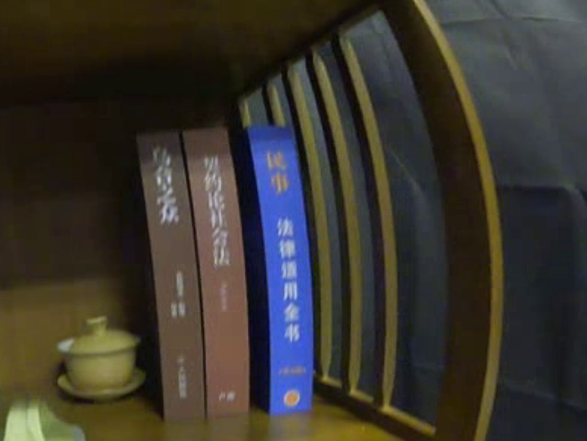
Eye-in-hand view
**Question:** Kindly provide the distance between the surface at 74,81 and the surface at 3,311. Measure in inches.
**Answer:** roughly 11.8 in

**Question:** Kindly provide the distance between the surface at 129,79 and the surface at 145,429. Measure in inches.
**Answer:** roughly 15.7 in

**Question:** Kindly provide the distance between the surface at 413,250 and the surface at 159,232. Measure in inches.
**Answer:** roughly 27.0 in

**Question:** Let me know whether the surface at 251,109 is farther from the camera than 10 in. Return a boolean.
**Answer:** true

